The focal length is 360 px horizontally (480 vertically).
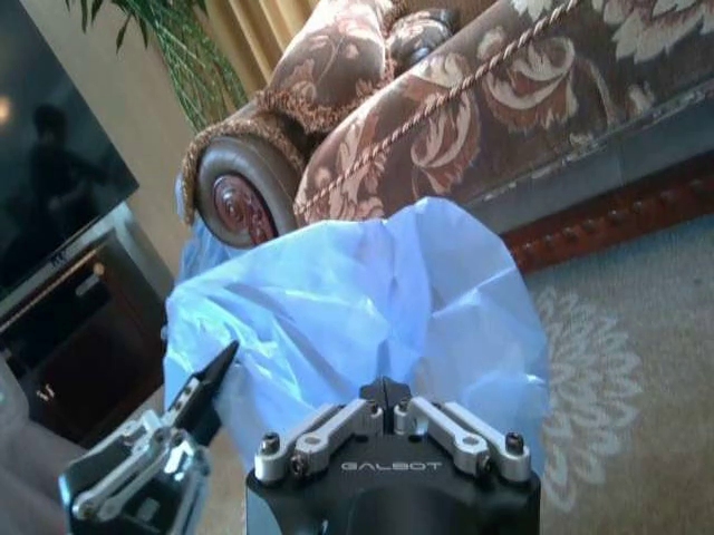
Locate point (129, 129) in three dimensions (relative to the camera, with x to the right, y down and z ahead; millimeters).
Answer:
(-1285, -600, 2006)

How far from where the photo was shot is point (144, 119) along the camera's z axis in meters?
2.04

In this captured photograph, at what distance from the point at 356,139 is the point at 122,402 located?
1860mm

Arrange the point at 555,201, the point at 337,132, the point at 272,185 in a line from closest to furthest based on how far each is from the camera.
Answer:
the point at 555,201 → the point at 337,132 → the point at 272,185

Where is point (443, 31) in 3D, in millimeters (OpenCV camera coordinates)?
(271, -593, 1182)

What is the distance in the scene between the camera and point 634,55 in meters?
0.51

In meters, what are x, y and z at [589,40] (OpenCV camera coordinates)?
(0.336, -0.257, 0.529)

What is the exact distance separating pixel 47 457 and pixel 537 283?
66.90 inches

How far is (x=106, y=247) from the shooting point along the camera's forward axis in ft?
6.45

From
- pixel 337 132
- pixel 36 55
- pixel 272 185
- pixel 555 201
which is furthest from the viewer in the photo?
pixel 36 55

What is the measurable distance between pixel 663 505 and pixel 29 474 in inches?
68.68

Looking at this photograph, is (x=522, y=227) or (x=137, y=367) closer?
(x=522, y=227)

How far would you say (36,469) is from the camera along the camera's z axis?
1.26 meters

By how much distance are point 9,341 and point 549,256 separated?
2238 millimetres

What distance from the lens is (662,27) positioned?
494 mm

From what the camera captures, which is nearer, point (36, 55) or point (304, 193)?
point (304, 193)

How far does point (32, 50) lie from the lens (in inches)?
66.71

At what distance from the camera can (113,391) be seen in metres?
1.89

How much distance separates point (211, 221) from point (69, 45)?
144.0cm

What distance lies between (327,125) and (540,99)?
47.2 centimetres

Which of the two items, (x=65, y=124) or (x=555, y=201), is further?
(x=65, y=124)

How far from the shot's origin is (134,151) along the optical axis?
2046mm

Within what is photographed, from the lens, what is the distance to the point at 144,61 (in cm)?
196.1
